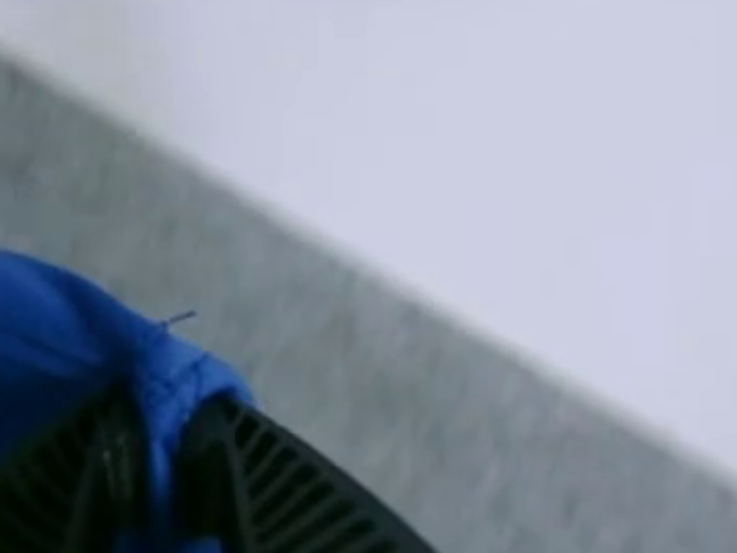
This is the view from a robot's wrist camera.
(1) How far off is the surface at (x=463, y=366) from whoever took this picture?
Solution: 15.8 inches.
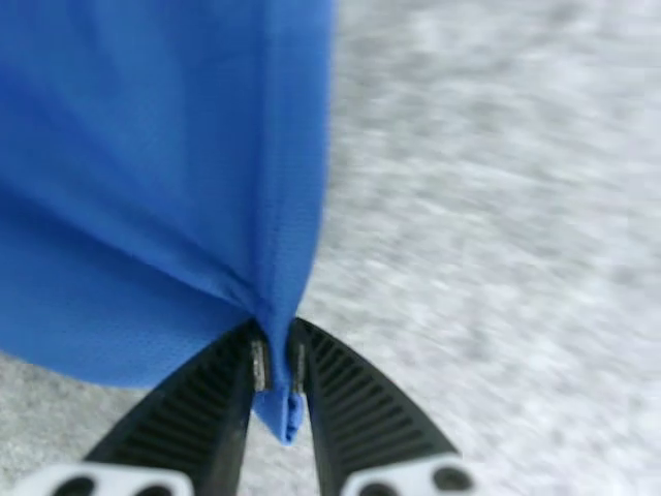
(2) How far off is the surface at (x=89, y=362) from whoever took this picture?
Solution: 5.3 inches.
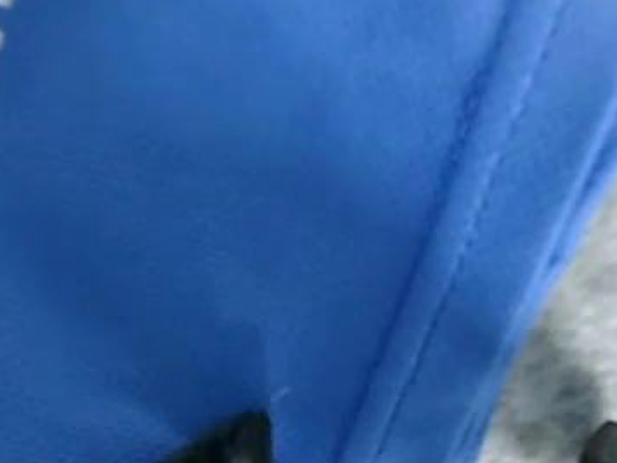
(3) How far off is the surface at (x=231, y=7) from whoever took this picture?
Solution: 4.6 inches.
